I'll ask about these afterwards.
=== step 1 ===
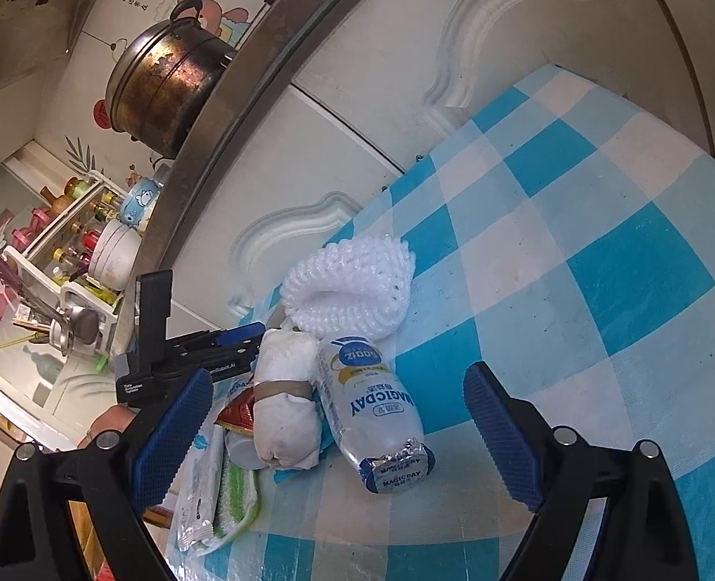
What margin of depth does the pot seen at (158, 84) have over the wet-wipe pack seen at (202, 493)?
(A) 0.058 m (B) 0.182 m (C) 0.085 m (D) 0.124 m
B
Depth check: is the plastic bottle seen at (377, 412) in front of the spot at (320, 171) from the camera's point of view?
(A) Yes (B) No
A
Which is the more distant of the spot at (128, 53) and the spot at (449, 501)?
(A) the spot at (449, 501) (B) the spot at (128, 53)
B
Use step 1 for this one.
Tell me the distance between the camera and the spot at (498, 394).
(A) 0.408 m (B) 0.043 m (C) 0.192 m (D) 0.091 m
D
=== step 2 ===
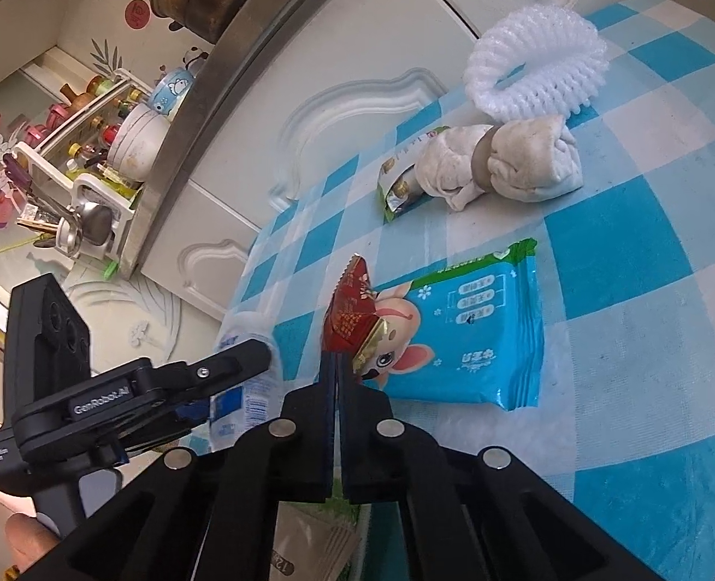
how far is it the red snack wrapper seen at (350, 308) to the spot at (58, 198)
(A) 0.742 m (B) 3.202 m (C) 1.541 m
A
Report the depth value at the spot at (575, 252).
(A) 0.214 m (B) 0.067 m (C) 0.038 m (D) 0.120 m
D
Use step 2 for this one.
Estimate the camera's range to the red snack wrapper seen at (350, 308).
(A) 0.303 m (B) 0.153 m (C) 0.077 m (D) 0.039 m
B
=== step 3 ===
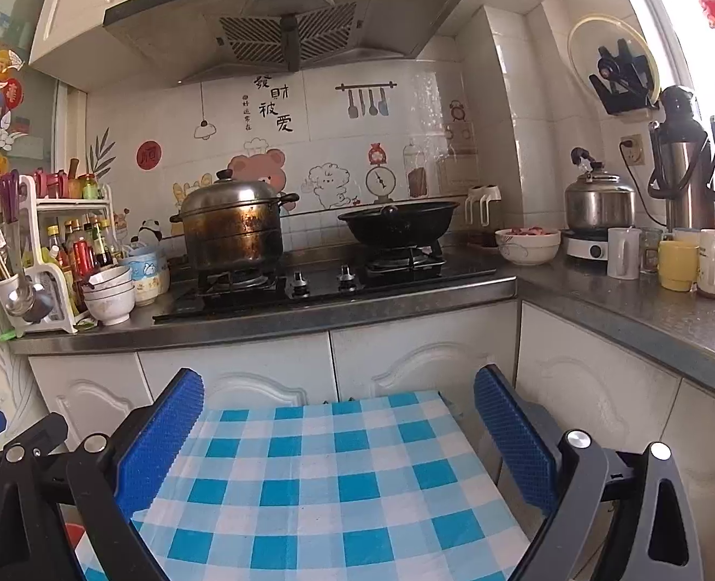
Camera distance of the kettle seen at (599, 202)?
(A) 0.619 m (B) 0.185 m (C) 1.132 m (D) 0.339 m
A
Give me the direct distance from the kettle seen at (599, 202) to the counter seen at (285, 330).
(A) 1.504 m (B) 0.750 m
B
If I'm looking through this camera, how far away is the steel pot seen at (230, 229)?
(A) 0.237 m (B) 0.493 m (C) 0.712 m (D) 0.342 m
C
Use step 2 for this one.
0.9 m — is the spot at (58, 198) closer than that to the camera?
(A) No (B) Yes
B
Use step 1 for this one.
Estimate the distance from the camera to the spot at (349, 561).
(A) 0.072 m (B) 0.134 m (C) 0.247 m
B
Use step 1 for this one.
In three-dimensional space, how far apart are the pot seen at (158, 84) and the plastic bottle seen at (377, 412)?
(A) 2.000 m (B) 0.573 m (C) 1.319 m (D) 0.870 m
B
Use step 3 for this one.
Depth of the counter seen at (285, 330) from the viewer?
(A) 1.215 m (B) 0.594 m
B
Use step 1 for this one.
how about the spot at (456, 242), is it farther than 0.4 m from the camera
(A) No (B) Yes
A
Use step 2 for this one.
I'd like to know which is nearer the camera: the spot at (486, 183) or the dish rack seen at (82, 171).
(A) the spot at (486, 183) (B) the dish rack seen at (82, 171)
A
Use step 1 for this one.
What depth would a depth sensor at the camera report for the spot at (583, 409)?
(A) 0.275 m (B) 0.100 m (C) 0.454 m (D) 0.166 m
B
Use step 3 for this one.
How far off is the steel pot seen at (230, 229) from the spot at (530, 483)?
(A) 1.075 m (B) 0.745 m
B
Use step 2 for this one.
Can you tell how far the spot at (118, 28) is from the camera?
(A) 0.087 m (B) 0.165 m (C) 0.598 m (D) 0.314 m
C
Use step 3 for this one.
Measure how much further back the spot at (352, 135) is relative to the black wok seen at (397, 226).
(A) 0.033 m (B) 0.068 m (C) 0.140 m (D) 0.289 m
D
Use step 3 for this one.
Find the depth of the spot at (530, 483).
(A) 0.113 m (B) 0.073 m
B
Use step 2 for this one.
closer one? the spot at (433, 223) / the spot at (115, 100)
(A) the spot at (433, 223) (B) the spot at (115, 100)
A
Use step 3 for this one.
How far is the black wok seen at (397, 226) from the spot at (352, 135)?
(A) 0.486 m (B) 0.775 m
A
